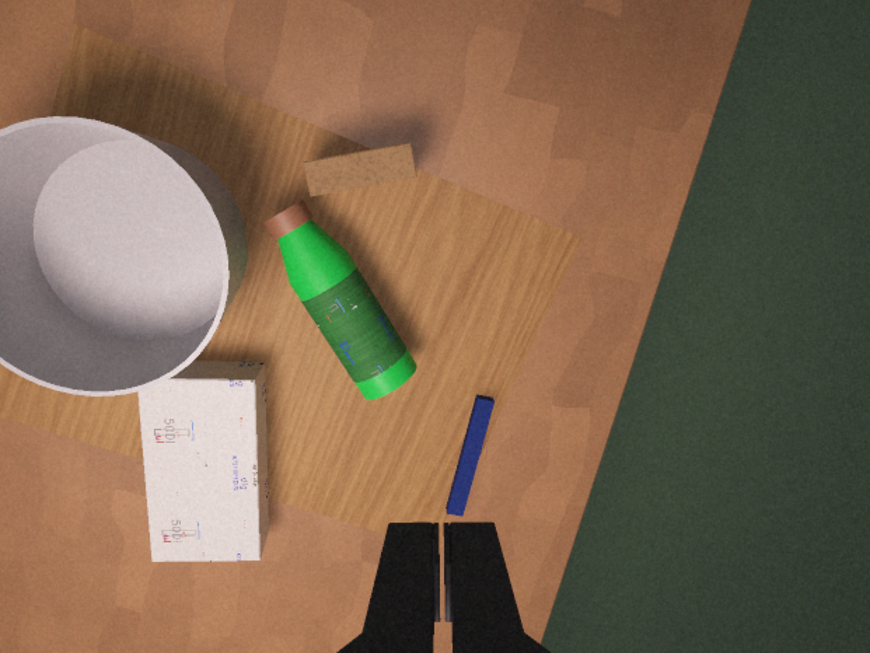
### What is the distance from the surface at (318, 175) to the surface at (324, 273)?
~6.0 centimeters

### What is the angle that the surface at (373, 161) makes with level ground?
~0 deg

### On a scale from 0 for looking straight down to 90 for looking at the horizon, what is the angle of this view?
~17 deg

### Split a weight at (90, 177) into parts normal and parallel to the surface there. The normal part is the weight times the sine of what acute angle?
~90 deg

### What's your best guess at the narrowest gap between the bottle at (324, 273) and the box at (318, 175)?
~0.8 centimeters

